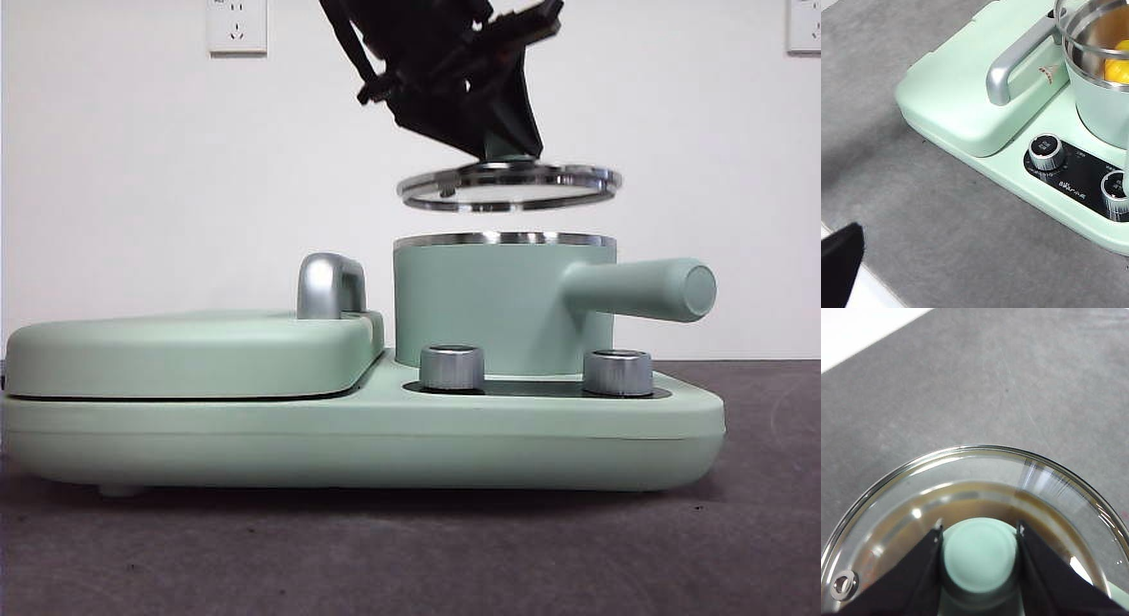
**Question:** From the tips of the fingers, how far forward along the approach axis is the dials near (1045, 152) in centimetres?
**Answer:** 27.3 centimetres

**Question:** Could you tell me how far to the left or right the dials near (1045, 152) is from the fingers in centimetres?
**Answer:** 2.2 centimetres right

